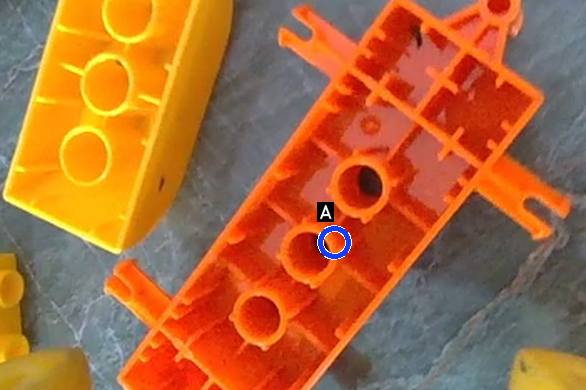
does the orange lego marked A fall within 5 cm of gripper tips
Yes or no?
yes
